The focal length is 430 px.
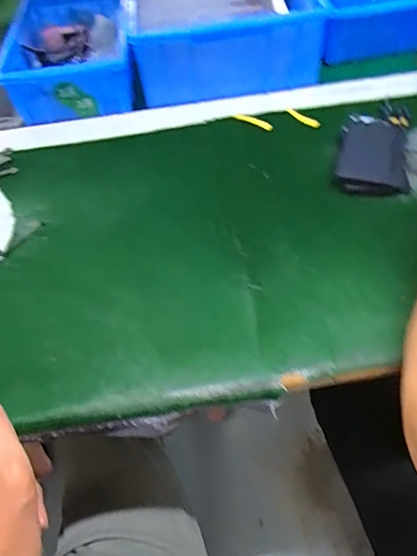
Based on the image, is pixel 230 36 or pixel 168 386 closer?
pixel 168 386

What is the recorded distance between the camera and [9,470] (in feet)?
0.506

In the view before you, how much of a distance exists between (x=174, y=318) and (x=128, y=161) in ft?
0.638

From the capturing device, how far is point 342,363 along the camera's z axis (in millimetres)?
286

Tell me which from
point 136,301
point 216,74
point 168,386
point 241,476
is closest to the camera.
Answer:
point 168,386

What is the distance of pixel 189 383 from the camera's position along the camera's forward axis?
0.286 meters

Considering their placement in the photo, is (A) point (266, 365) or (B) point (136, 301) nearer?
(A) point (266, 365)

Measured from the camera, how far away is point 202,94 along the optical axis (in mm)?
497

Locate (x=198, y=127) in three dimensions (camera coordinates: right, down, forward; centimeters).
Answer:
(-1.0, -16.3, 46.2)

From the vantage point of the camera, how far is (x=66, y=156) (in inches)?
17.90

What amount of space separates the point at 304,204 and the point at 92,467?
36.3cm

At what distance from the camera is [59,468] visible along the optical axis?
46.2 centimetres

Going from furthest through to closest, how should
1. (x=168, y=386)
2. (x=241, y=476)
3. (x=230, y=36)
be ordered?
(x=241, y=476) → (x=230, y=36) → (x=168, y=386)

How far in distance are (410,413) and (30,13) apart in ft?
1.990

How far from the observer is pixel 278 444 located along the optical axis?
2.922 ft

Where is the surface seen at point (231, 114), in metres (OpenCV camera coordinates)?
(0.025, -0.178, 0.467)

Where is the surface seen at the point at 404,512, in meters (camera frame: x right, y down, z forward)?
(0.199, 0.239, 0.432)

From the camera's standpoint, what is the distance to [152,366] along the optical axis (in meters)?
0.297

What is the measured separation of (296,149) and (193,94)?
0.512 ft

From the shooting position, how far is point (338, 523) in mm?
854

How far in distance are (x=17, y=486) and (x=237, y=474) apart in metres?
0.811

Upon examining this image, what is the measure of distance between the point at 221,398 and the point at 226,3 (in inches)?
16.22

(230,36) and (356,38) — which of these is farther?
(356,38)
